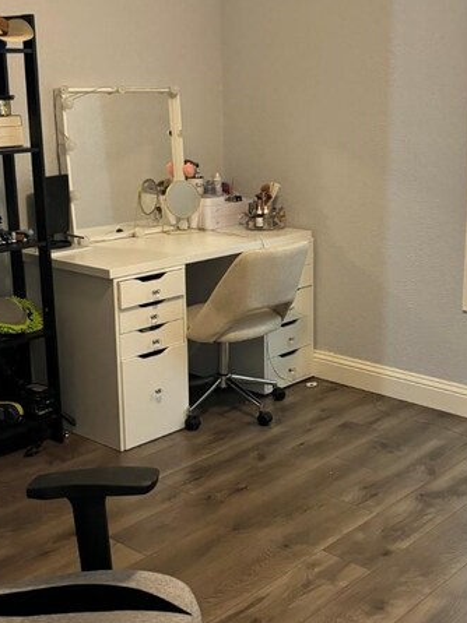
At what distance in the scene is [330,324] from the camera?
4294 millimetres

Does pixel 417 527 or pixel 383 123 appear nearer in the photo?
pixel 417 527

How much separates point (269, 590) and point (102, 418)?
1287mm

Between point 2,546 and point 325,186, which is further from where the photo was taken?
point 325,186

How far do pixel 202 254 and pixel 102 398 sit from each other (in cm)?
73

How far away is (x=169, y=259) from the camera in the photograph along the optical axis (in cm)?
358

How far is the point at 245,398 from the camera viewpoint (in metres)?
4.00

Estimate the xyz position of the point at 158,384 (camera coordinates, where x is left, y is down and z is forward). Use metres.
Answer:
(0.31, 0.30, 3.63)

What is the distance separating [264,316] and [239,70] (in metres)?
1.42

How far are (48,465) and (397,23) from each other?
2.36 m

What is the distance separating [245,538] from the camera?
2847 mm

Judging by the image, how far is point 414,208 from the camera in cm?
383

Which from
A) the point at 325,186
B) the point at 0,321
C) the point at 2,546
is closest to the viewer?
the point at 2,546

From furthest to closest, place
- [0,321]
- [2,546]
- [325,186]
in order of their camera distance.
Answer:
[325,186]
[0,321]
[2,546]

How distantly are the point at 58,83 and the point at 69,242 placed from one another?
69 cm

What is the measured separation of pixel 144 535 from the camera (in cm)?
288

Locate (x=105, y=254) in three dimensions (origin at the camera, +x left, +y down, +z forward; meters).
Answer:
(0.53, -0.24, 3.68)

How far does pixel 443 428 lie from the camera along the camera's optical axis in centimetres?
371

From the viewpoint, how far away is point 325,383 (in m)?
4.32

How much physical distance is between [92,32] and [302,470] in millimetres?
2127

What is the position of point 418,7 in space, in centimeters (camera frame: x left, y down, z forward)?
(-79, -129, 364)

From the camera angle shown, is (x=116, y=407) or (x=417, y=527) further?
(x=116, y=407)

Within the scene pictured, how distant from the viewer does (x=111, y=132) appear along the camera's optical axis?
4.02 m
